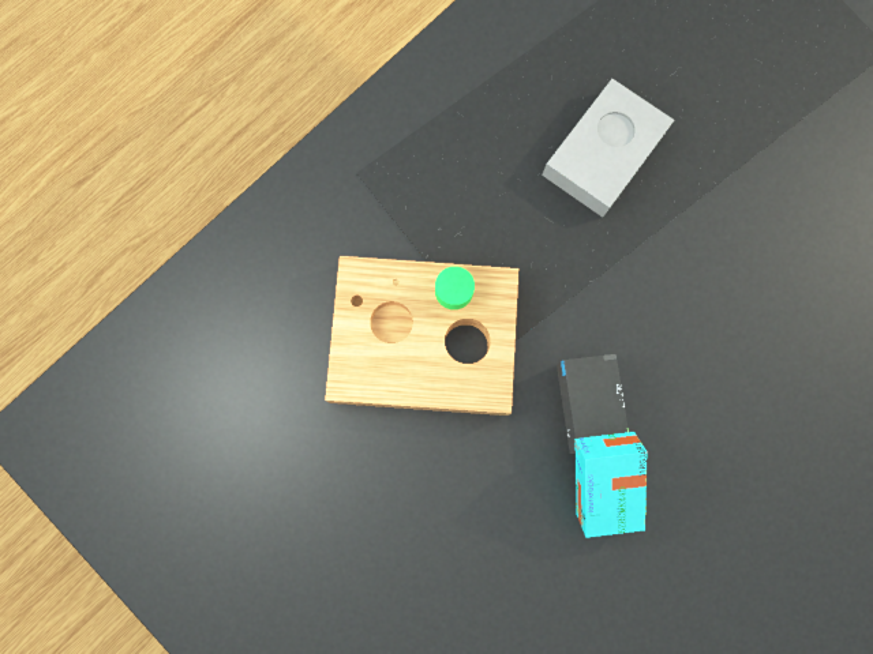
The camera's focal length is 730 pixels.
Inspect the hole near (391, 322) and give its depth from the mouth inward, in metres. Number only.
0.020
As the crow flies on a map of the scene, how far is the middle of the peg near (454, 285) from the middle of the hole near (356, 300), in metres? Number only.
0.110
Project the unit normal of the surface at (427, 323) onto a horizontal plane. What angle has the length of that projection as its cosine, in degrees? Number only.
90
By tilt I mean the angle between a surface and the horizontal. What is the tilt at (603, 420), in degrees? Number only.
0
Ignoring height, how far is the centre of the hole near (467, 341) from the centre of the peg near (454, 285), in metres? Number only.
0.059
